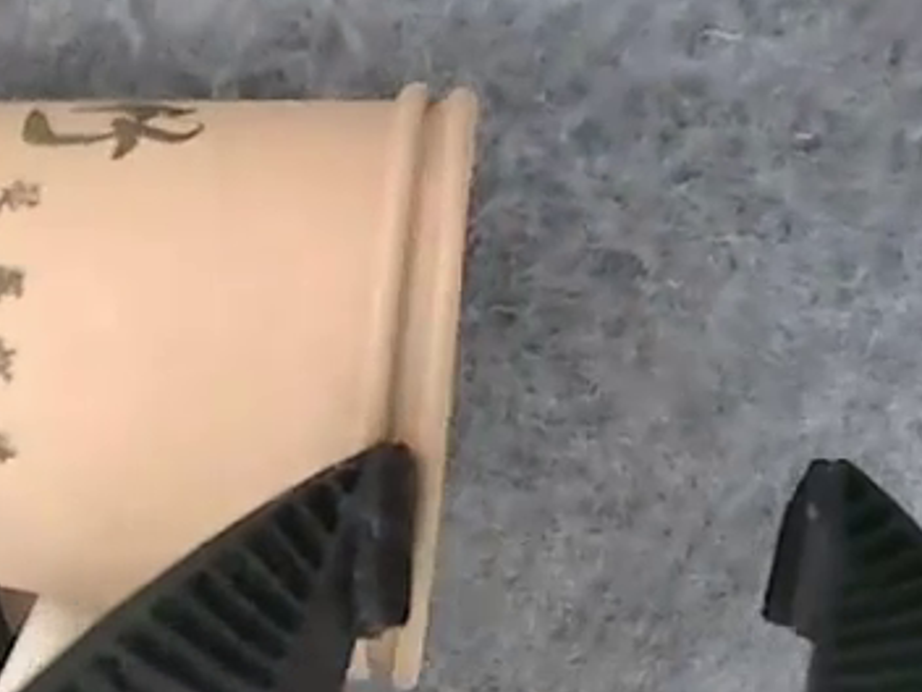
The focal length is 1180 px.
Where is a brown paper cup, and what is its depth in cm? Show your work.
Position in the image: (17, 344)
Edges: (12, 585), (54, 104)
Span in the image = sqrt((54 - 12)^2 + (585 - 104)^2) = 483 px
Actual span ≈ 6.1 cm
Distance = focal length * actual span / span in the image = 1180 * 6.1 / 483 = 14.9 cm
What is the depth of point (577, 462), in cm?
19.7
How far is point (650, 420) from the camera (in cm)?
19.6
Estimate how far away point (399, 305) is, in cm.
13.4
